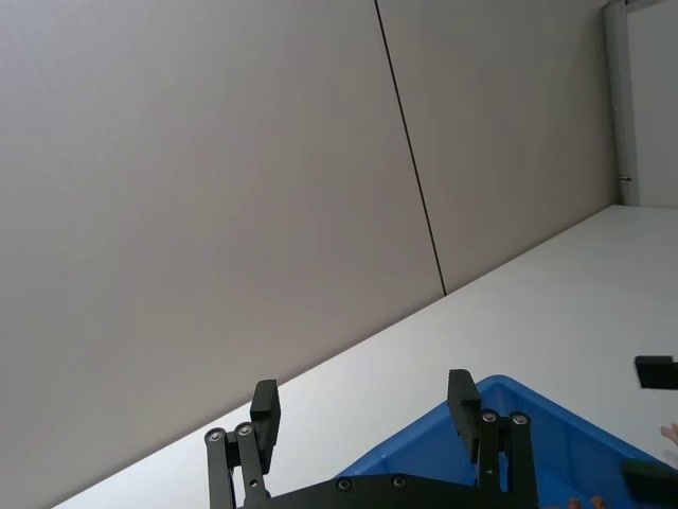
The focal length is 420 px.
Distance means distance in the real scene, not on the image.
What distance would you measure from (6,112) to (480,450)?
47.3 centimetres

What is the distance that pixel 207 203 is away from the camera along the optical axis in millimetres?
475

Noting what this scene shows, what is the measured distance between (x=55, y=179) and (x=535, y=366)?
0.531m

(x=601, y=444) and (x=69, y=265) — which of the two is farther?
(x=69, y=265)

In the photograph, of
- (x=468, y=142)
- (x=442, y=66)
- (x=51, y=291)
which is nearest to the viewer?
(x=51, y=291)

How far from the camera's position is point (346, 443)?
0.416m

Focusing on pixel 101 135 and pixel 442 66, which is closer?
pixel 101 135

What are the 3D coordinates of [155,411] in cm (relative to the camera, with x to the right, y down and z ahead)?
(-21.3, 18.8, 47.6)

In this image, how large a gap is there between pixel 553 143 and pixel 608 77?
0.543 ft

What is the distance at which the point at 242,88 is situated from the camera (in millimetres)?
476

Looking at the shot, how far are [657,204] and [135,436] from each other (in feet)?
2.867

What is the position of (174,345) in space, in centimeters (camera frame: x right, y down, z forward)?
(-19.1, 11.1, 47.6)

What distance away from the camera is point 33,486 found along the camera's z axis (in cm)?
42.8

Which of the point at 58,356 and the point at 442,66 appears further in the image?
the point at 442,66

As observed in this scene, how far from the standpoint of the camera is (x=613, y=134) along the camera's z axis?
75.6 cm

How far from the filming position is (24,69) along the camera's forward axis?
0.386 metres

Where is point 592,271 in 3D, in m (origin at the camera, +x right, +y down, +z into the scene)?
(0.364, 0.035, 0.599)

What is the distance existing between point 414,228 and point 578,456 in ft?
1.224

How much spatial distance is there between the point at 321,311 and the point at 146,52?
0.361 m

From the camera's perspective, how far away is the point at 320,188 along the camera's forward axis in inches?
21.06

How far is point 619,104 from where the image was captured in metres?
0.707

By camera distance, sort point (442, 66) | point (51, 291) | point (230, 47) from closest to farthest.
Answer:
point (51, 291) < point (230, 47) < point (442, 66)

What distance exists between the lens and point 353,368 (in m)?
0.531
